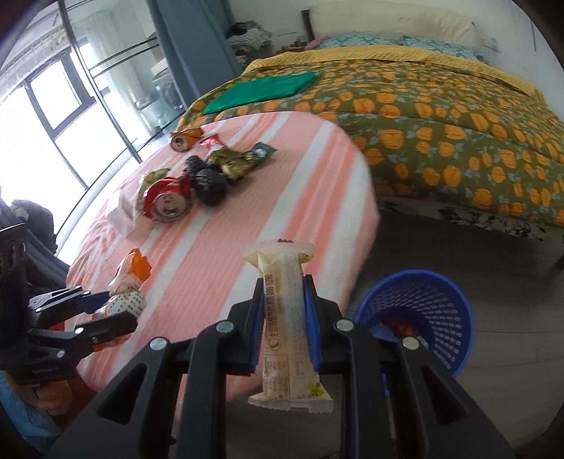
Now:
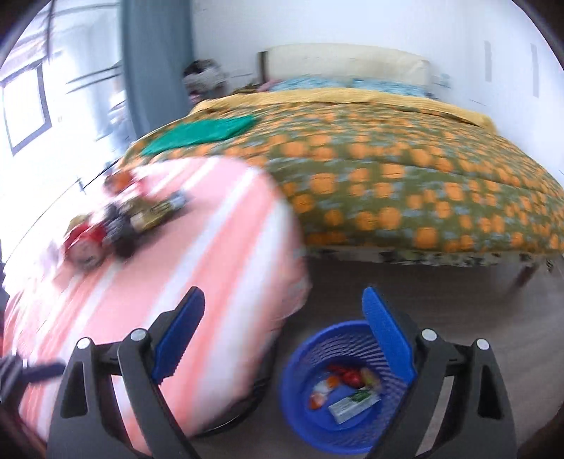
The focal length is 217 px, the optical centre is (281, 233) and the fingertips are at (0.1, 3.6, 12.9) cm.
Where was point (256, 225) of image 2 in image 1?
[343, 172]
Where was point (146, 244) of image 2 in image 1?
[234, 193]
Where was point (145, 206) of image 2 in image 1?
[231, 157]
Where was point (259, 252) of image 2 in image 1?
[350, 195]
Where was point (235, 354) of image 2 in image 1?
[340, 281]
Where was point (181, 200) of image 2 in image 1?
[263, 151]
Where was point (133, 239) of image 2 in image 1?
[226, 187]
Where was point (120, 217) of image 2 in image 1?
[205, 168]
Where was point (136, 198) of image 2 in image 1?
[222, 150]
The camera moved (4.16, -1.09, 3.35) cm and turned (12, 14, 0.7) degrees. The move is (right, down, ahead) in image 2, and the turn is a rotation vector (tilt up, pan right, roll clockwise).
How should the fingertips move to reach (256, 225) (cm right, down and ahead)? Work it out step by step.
Same point in image 1: (343, 172)
Lens distortion: too large to triangulate
Estimated depth ≈ 25.8 cm
Right of the camera = (x - centre x) * depth / focal length = (256 - 281) * 25.8 / 217 = -3.0 cm
Down from the camera = (y - centre y) * depth / focal length = (225 - 233) * 25.8 / 217 = -1.0 cm
From the fingertips = (right, down, depth) - fingertips = (-3.0, -1.0, 25.8) - (0.1, 3.6, 12.9) = (-3.1, -4.6, 12.9) cm
If I closed now, would that point be between the fingertips? no
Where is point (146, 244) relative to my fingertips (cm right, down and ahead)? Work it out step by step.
Same point in image 1: (234, 193)
Lens distortion: too large to triangulate
Estimated depth ≈ 25.0 cm
Right of the camera ≈ -18.1 cm
Down from the camera ≈ 1.4 cm
From the fingertips = (right, down, depth) - fingertips = (-18.1, 1.4, 25.0) - (0.1, 3.6, 12.9) = (-18.2, -2.2, 12.1) cm
If I closed now, would that point be between the fingertips? no
